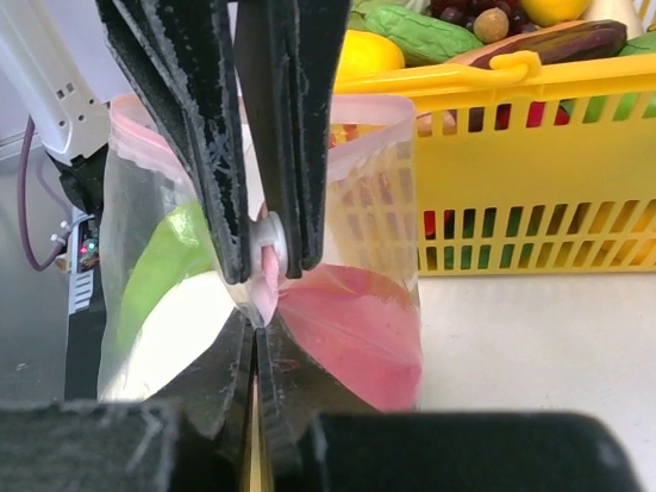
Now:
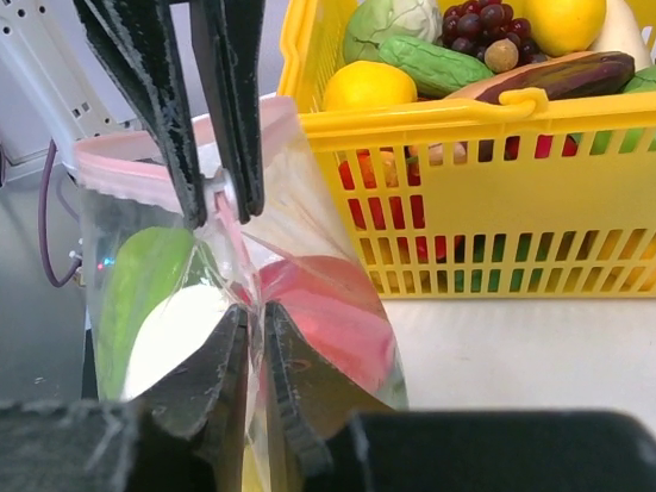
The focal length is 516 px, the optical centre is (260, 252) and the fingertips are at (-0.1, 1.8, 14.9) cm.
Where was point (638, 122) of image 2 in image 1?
[633, 86]
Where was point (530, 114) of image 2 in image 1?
[522, 80]
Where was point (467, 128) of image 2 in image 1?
[456, 95]
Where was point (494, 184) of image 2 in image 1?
[484, 155]
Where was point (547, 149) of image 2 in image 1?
[539, 117]
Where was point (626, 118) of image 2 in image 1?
[620, 82]
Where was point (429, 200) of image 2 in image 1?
[417, 173]
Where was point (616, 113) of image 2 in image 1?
[609, 77]
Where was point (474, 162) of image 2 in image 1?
[464, 132]
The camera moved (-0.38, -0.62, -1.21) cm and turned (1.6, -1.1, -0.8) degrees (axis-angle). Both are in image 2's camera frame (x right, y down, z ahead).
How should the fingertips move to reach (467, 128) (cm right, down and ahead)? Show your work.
In image 1: (456, 95)
Lens distortion: small
Corrected for the turn = (456, 95) rotated by (-1.6, 1.1, 0.8) degrees = (468, 112)
Shift in y = 112 - 128 = -16 px
Pixels from centre = 112 - 252 = -140 px
Depth = (focal length * move down - pixels from centre * move ahead) / shift = (516 * (-0.62) - (-140) * (-1.21)) / (-16) = (-319.92 - 169.4) / (-16) = -489.32 / (-16) = 30.6 cm
Right of the camera = (x - centre x) * depth / focal length = (467 - 260) * 30.6 / 516 = 12.3 cm
Down from the camera = (y - centre y) * depth / focal length = (128 - 252) * 30.6 / 516 = -7.4 cm
Offset = (right, down, depth) - fingertips = (12.3, -7.4, 30.6) - (-0.1, 1.8, 14.9) = (12.4, -9.2, 15.7) cm
Would the fingertips close on that exact spot? no
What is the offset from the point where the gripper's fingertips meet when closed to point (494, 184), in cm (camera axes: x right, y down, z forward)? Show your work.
In image 1: (484, 155)
Lens distortion: small
Corrected for the turn = (484, 155) rotated by (-1.6, 1.1, 0.8) degrees = (496, 172)
Shift in y = 172 - 184 = -12 px
Pixels from centre = 172 - 252 = -80 px
Depth = (focal length * move down - pixels from centre * move ahead) / shift = (516 * (-0.62) - (-80) * (-1.21)) / (-12) = (-319.92 - 96.8) / (-12) = -416.72 / (-12) = 34.7 cm
Right of the camera = (x - centre x) * depth / focal length = (494 - 260) * 34.7 / 516 = 15.7 cm
Down from the camera = (y - centre y) * depth / focal length = (184 - 252) * 34.7 / 516 = -4.6 cm
Offset = (right, down, depth) - fingertips = (15.7, -4.6, 34.7) - (-0.1, 1.8, 14.9) = (15.8, -6.4, 19.8) cm
Would the fingertips close on that exact spot? no
